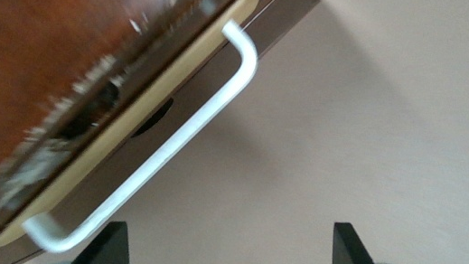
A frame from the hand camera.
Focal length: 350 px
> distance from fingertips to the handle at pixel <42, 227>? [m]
0.110 m.
